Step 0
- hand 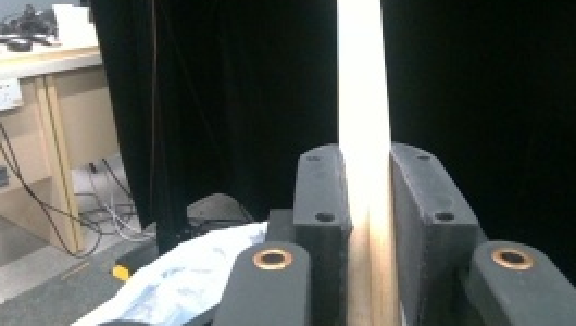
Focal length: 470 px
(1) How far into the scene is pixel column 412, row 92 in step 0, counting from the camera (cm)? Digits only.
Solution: 116.5
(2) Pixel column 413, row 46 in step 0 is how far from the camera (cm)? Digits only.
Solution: 112.0
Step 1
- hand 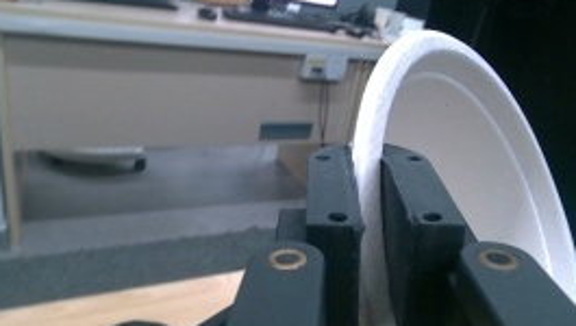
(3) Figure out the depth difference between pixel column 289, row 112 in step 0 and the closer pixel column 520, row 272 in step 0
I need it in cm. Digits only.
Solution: 137.0
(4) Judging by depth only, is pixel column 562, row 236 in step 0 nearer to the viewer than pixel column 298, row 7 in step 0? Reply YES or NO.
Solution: YES.
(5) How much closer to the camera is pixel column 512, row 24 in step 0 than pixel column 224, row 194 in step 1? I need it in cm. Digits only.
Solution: 104.5
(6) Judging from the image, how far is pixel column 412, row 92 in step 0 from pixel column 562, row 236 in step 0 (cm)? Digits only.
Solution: 48.5
